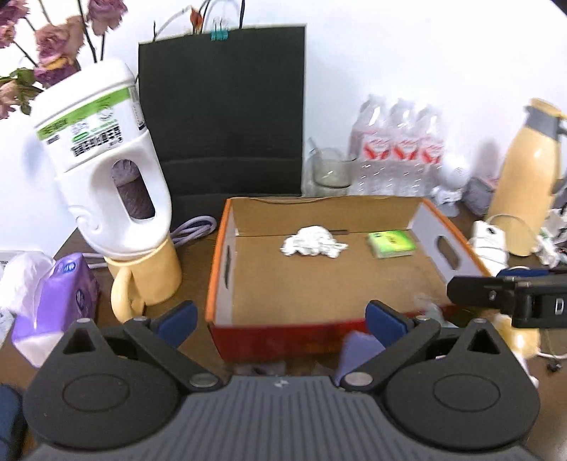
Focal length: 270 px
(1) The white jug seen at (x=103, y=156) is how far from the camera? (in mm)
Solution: Estimated at 194 millimetres.
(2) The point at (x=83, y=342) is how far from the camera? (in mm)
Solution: Estimated at 70 millimetres.
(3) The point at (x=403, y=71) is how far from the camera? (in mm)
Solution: Estimated at 390 millimetres.
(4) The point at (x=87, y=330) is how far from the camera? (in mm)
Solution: Estimated at 70 millimetres.
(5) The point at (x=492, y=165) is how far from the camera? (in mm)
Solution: Estimated at 505 millimetres.
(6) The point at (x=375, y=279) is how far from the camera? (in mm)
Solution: Estimated at 344 millimetres.
